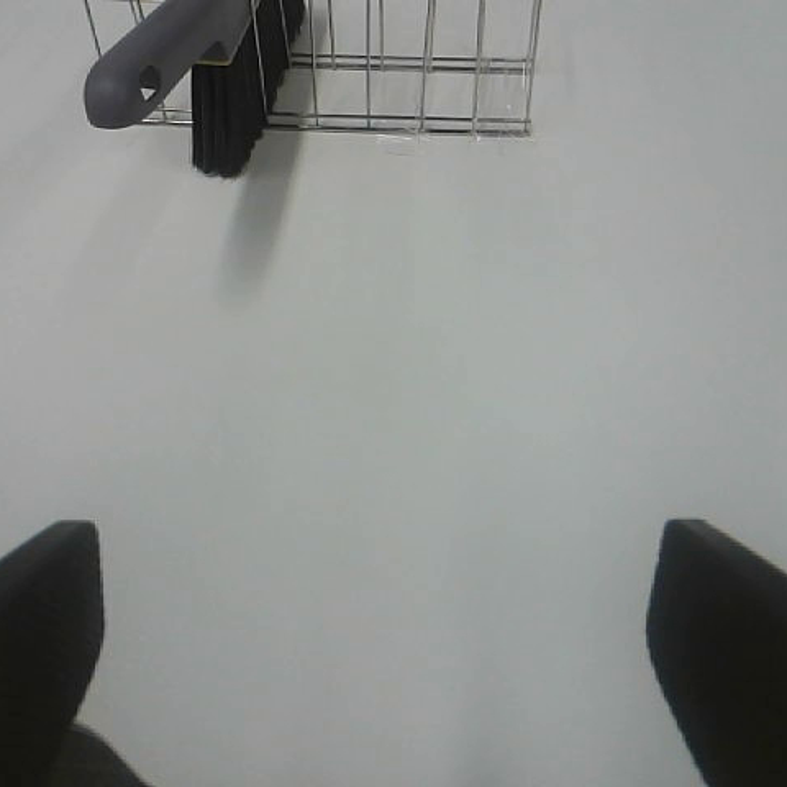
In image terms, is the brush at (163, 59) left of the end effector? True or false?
True
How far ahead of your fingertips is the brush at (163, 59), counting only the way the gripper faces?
32.7 centimeters
